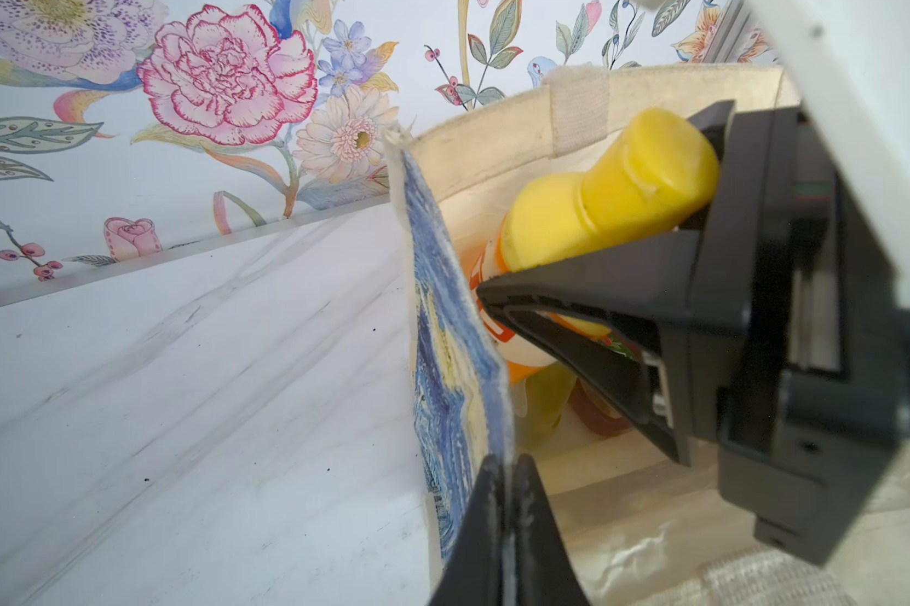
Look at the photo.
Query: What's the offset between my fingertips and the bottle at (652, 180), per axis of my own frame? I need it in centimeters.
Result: right: 4 / up: 6 / forward: 3
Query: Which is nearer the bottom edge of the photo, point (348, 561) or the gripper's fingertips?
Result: point (348, 561)
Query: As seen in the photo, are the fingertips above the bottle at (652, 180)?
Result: no
